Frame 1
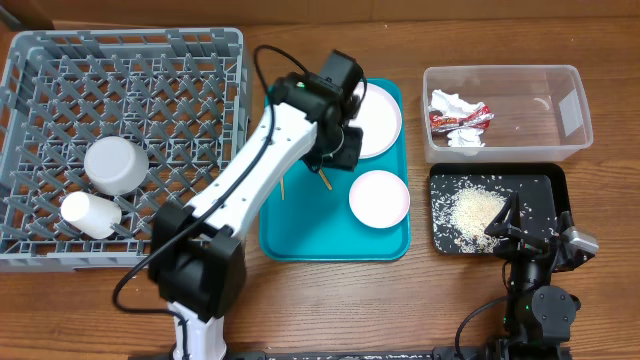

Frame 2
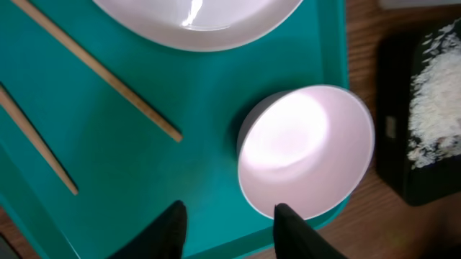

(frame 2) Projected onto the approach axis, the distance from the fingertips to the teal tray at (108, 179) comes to 9.6 cm.
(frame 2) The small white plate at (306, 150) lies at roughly 23.4 cm from the camera.
